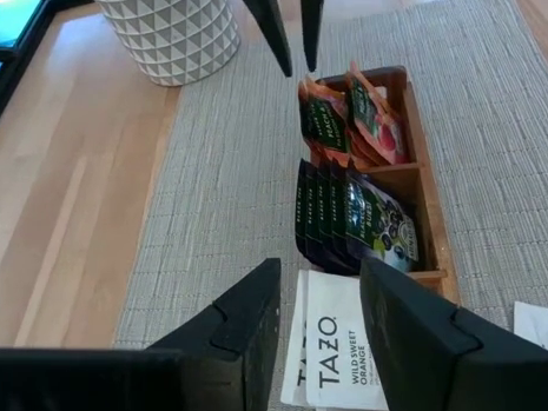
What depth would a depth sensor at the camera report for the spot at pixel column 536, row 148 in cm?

29.0 cm

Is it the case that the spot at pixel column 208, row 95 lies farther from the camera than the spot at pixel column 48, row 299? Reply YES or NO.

YES

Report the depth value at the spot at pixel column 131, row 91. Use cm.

46.5 cm

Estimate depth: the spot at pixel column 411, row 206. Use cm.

25.7 cm

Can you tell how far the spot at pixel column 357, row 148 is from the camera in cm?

26.3 cm

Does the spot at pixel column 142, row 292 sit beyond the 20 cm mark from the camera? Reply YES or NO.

YES

